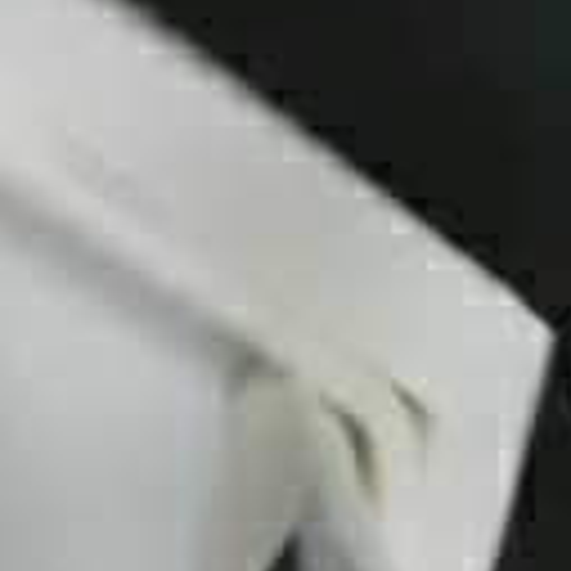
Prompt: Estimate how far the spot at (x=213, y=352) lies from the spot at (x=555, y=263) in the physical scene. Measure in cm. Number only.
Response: 9.1

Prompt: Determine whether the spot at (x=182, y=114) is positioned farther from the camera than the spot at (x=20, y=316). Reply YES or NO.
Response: NO

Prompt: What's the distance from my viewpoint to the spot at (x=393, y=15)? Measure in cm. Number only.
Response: 17.6

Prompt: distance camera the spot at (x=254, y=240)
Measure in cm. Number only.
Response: 15.3

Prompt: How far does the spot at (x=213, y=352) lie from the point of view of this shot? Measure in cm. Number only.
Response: 18.2

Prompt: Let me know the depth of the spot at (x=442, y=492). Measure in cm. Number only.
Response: 16.2

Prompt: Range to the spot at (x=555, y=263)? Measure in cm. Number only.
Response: 18.5

